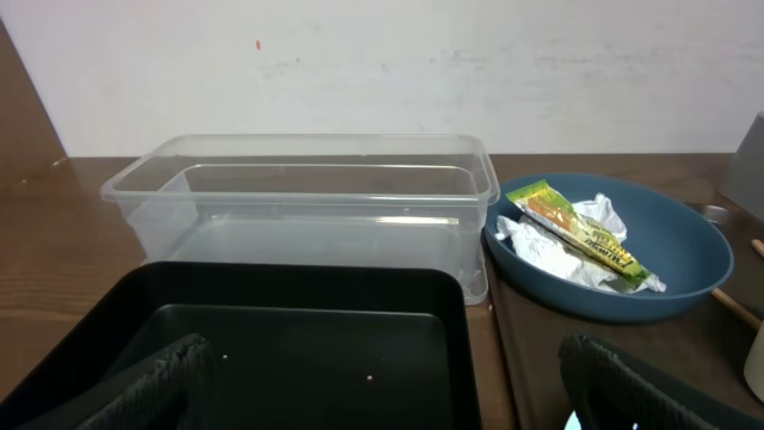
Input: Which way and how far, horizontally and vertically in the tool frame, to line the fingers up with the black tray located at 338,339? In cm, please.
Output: In the gripper's frame, pointing the fingers straight at the black tray located at 338,339 calls for a shift of 3.6 cm to the left and 14.7 cm down.
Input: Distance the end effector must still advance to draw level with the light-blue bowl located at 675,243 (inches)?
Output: It's 9.4 in.
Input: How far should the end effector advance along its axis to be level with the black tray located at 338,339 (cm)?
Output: 15.8 cm forward.
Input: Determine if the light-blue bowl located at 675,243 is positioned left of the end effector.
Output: no
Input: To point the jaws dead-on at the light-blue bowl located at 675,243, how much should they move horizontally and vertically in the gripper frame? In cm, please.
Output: Move 27.0 cm to the right and 10.7 cm down.
